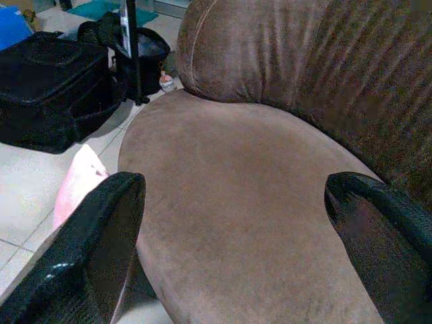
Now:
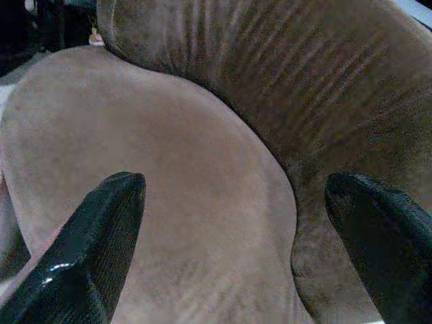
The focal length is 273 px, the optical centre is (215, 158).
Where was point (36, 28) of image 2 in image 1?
[116, 81]
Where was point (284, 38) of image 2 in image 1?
[365, 46]
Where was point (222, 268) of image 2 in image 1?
[349, 302]
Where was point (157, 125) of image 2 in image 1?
[250, 157]
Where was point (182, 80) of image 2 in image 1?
[260, 107]
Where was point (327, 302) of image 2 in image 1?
out of view
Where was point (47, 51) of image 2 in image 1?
[128, 99]
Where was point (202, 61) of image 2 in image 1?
[277, 84]
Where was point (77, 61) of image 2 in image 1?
[166, 108]
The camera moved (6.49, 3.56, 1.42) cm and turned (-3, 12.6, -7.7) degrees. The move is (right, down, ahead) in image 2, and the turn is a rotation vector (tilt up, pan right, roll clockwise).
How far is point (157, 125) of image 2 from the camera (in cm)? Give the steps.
Match in image 1: (250, 157)
Lens distortion: small
Without the rotation = (250, 157) rotated by (3, -12.6, 7.7) degrees = (191, 143)
Shift in x = 191 - 157 = 34 px
Pixels from centre = 191 - 215 = -24 px
Depth = (focal length * move right - pixels from centre * move ahead) / shift = (273 * 6.49 - (-24) * 1.42) / 34 = (1771.77 - (-34.08)) / 34 = 1805.85 / 34 = 53.1 cm
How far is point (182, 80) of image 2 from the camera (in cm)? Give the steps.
Match in image 1: (260, 107)
Lens distortion: small
Without the rotation = (260, 107) rotated by (3, -12.6, 7.7) degrees = (207, 95)
Shift in x = 207 - 182 = 25 px
Pixels from centre = 207 - 215 = -8 px
Depth = (focal length * move right - pixels from centre * move ahead) / shift = (273 * 6.49 - (-8) * 1.42) / 25 = (1771.77 - (-11.36)) / 25 = 1783.13 / 25 = 71.3 cm
